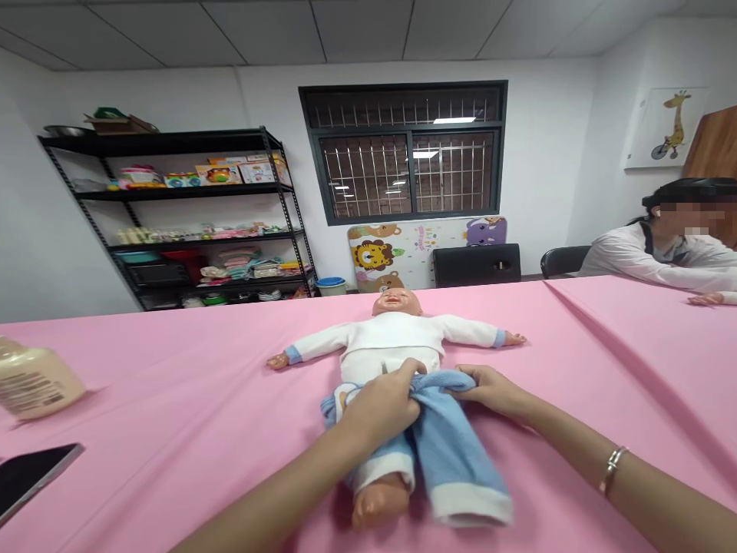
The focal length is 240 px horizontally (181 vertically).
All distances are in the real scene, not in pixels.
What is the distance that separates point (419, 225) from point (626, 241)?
157.1 cm

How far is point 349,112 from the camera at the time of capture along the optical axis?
2102mm

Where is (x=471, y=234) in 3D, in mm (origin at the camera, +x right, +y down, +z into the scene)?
(1044, -560, 2352)

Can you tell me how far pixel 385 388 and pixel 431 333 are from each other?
19.8cm

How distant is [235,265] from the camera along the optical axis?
8.080ft

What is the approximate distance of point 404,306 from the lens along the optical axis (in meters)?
0.520

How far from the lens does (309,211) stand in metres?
2.233

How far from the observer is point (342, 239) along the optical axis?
7.544 feet

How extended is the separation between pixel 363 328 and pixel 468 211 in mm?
2467

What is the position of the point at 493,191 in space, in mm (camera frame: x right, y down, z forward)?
(1223, -1098, 2259)

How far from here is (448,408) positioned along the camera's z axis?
10.21 inches

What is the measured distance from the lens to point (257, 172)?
6.219 ft

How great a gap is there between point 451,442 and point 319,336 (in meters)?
0.324

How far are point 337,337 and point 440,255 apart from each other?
2.065 metres

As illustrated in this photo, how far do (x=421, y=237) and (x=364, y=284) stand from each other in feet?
2.723

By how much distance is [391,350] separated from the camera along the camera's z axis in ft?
1.287

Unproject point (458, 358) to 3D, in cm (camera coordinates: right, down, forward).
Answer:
(16.9, 20.4, 44.2)

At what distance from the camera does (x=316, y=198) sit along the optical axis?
221.0 centimetres
